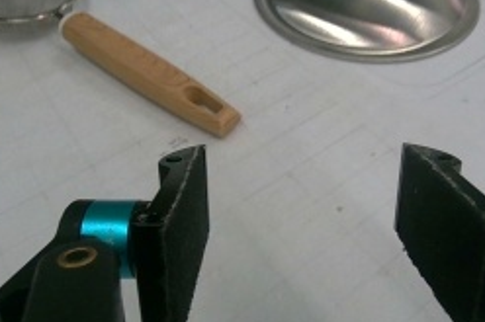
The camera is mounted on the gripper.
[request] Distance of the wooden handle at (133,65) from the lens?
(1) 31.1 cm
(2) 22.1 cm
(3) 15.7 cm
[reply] 2
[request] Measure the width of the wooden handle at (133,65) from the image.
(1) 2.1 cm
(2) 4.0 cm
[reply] 1
